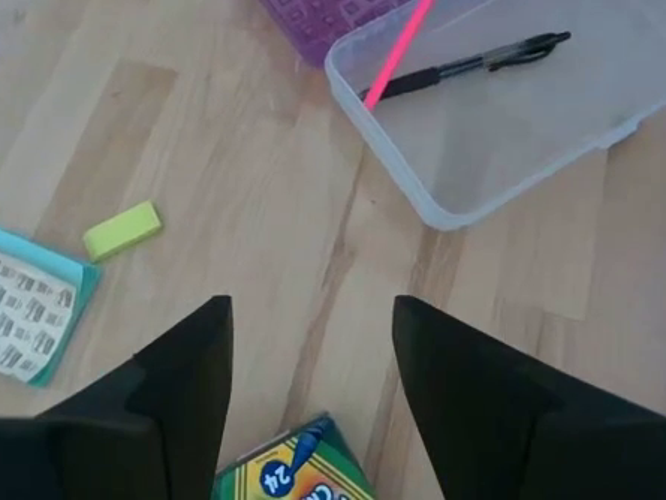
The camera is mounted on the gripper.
Prompt: If the gripper's fingertips can go 100 millimetres, is the yellow eraser too far away to reach in a straight line?
Response: Yes

Prompt: To back the gripper away from the small patterned card along the image's horizontal axis, should it move left or right?
Response: right

Prompt: Does a forward translation of 400 millimetres carry the gripper's fingertips past the point level with the small patterned card?
Response: Yes

